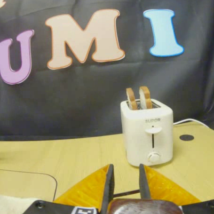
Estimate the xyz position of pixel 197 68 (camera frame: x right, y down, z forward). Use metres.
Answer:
(0.425, -0.211, 0.601)

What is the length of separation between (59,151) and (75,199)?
0.484 metres

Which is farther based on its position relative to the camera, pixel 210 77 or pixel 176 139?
pixel 210 77

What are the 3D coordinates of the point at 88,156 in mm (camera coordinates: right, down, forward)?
(-61, 182, 463)

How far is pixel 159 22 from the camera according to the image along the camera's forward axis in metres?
0.607

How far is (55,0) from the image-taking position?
59.4 cm

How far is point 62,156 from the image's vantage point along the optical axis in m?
0.476

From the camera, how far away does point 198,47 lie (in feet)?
1.936

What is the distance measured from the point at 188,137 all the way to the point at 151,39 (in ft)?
1.718

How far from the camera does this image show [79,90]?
0.679m

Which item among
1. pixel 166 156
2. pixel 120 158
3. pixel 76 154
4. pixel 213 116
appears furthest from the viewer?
pixel 213 116

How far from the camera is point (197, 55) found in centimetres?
59.4

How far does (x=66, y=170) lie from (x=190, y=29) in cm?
87.7

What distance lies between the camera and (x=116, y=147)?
508 mm

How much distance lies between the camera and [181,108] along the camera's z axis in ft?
2.093

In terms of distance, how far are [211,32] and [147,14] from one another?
0.362 meters

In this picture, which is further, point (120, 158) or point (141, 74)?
point (141, 74)

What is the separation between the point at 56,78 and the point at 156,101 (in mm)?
475

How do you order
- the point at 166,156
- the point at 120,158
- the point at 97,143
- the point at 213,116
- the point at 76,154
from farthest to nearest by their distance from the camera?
the point at 213,116 → the point at 97,143 → the point at 76,154 → the point at 120,158 → the point at 166,156

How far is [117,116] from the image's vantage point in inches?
27.21

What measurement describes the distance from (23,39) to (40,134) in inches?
22.57

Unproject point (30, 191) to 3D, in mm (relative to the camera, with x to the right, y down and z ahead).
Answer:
(-199, 232, 282)

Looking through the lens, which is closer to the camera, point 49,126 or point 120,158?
point 120,158
